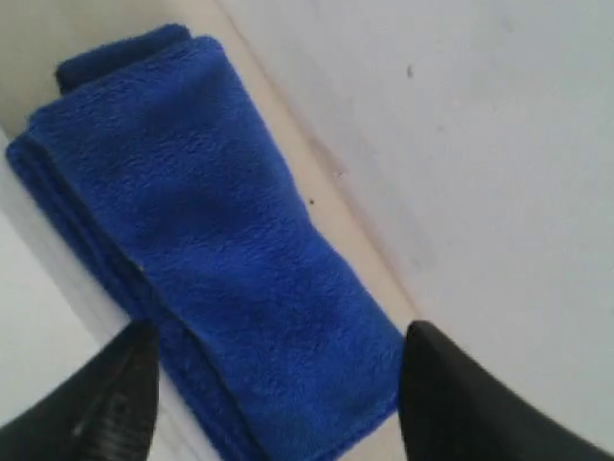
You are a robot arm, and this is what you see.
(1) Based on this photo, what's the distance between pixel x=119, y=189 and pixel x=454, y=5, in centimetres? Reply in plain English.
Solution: Estimated: 10.9 centimetres.
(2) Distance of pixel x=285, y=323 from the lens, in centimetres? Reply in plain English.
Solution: I'd estimate 18.1 centimetres.
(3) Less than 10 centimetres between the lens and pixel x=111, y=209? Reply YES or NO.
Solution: NO.
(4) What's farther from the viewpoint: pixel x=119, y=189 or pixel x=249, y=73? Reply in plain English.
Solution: My answer is pixel x=249, y=73.
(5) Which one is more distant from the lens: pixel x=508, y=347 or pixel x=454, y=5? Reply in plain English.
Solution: That's pixel x=508, y=347.
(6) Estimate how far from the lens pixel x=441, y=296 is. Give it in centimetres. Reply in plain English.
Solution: I'd say 23.8 centimetres.
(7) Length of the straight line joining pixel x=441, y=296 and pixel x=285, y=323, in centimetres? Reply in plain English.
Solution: About 8.5 centimetres, straight-line.
